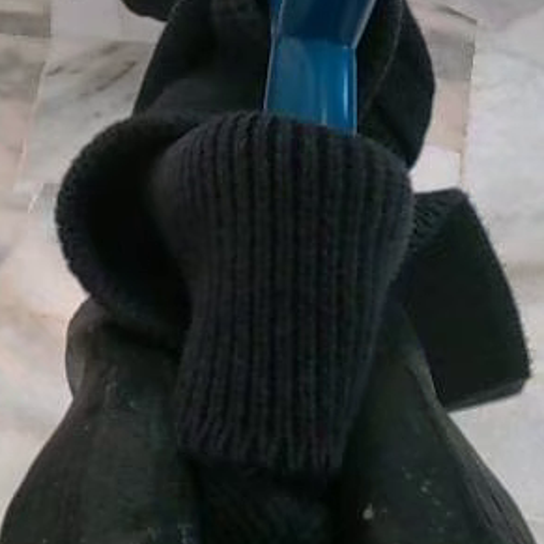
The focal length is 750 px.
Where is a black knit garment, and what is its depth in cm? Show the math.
Pixel: (283, 214)
Opposite edges: (233, 465), (295, 121)
Apparent size = √((295 - 233)² + (465 - 121)²) = 350 px
True size ≈ 2.8 cm
Distance from the camera = focal length · true size / apparent size = 750 · 2.8 / 350 = 6.0 cm
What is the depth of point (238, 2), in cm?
9.4
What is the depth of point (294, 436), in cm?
5.9
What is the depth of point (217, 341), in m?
0.061
